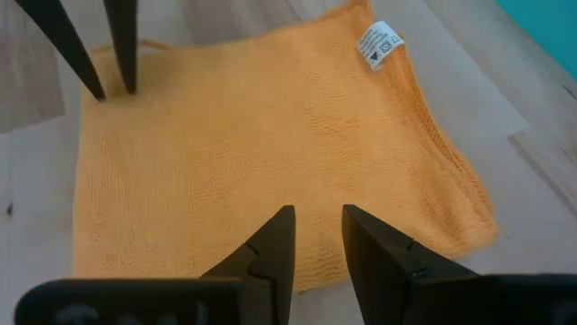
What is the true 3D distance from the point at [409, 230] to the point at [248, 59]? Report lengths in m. I get 0.140 m.
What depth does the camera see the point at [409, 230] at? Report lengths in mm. That's 147 mm.
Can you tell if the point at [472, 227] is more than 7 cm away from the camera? yes
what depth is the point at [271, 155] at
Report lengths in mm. Close to 165 mm.
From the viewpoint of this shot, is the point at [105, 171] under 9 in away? yes
